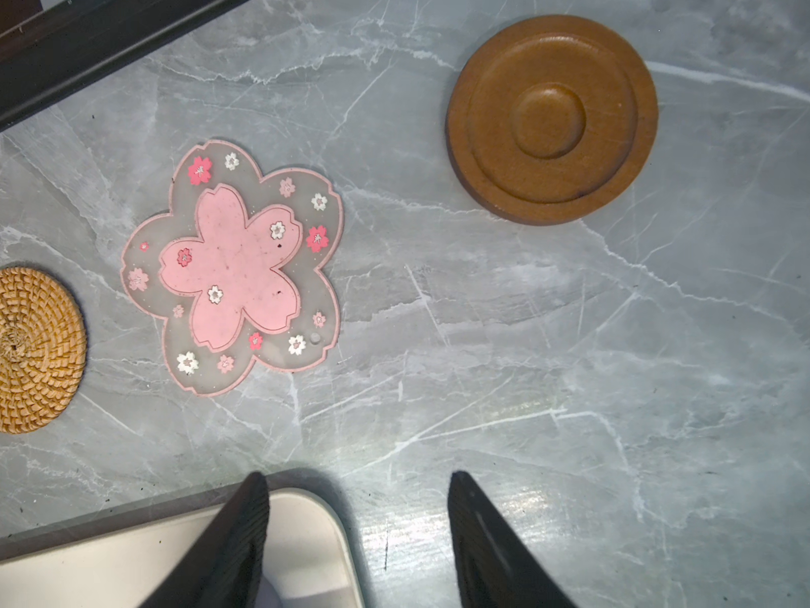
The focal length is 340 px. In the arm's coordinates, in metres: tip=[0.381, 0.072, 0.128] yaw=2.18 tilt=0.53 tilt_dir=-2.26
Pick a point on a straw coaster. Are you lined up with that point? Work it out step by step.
Straw coaster: pixel (16, 347)
Spot straight below the gripper: (383, 391)
Error right in the image ≈ -0.254 m
Error up in the image ≈ 0.024 m
Image right, in the arm's axes = (cos(yaw), sin(yaw)) = (cos(2.18), sin(2.18)) = (-0.572, 0.820)
Image up, in the arm's axes = (-sin(yaw), cos(yaw)) = (-0.820, -0.572)
Move = error right × image right + error up × image up = -0.254 × (-0.572, 0.820) + 0.024 × (-0.820, -0.572) = (0.126, -0.222) m
Target = tip + move = (0.381, 0.072) + (0.126, -0.222) = (0.507, -0.150) m
Length of the move = √(0.126² + (-0.222)²) = 0.255 m
Lined up (within 0.02 m)? 0.255 ≥ 0.02, so no
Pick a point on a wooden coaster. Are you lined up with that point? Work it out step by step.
Wooden coaster: pixel (553, 115)
Spot straight below the gripper: (383, 391)
Error right in the image ≈ 0.099 m
Error up in the image ≈ 0.150 m
Image right, in the arm's axes = (cos(yaw), sin(yaw)) = (cos(2.18), sin(2.18)) = (-0.572, 0.820)
Image up, in the arm's axes = (-sin(yaw), cos(yaw)) = (-0.820, -0.572)
Move = error right × image right + error up × image up = 0.099 × (-0.572, 0.820) + 0.150 × (-0.820, -0.572) = (-0.180, -0.005) m
Target = tip + move = (0.381, 0.072) + (-0.180, -0.005) = (0.201, 0.067) m
Length of the move = √((-0.180)² + (-0.005)²) = 0.180 m
Lined up (within 0.02 m)? 0.180 ≥ 0.02, so no
